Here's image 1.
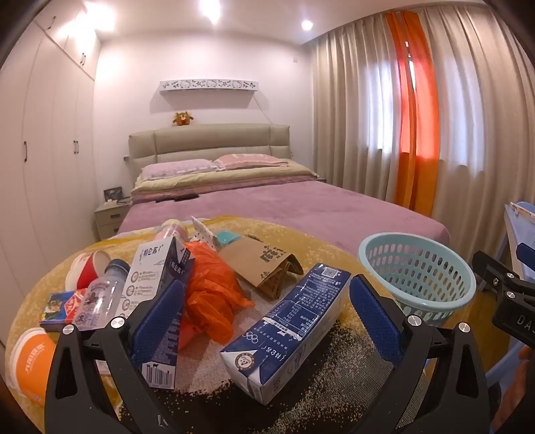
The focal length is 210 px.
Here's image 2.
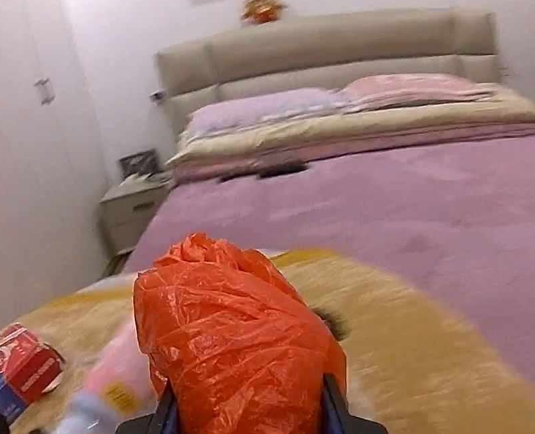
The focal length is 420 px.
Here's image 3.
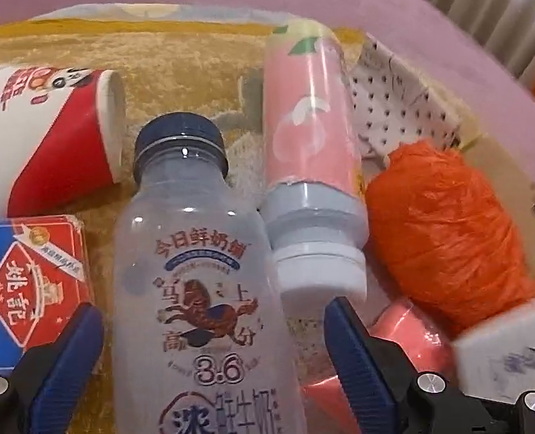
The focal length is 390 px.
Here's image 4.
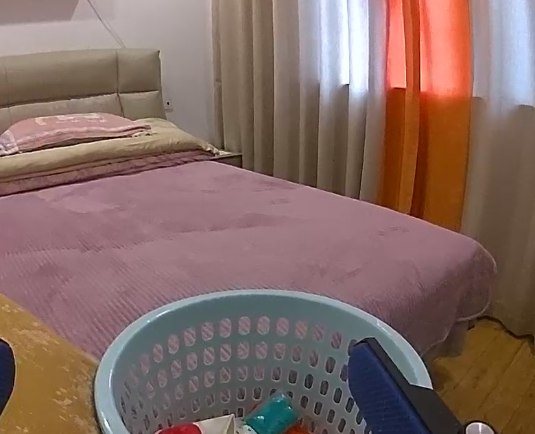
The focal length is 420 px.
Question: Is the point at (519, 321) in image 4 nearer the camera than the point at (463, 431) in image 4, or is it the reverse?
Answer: The point at (463, 431) in image 4

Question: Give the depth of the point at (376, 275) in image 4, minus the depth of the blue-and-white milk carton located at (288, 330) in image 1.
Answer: 77 cm

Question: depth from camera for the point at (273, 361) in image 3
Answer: Around 11 cm

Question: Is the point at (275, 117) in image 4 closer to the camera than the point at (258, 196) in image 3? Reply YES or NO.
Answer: NO

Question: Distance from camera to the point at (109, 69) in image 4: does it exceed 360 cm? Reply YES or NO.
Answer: NO

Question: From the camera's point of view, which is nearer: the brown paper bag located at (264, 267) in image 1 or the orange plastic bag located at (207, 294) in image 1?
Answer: The orange plastic bag

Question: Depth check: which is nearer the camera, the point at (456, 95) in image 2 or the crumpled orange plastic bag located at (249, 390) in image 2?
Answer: The crumpled orange plastic bag located at (249, 390) in image 2

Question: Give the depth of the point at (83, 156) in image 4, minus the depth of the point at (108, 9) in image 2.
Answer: -48 cm

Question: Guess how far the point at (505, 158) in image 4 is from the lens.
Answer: Around 150 cm

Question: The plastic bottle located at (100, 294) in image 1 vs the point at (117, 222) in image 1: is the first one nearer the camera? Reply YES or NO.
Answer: YES

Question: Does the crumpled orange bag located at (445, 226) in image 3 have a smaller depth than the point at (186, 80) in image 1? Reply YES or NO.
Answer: YES

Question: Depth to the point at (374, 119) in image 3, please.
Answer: Around 23 cm

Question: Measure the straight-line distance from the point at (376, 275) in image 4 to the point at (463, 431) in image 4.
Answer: Around 85 cm

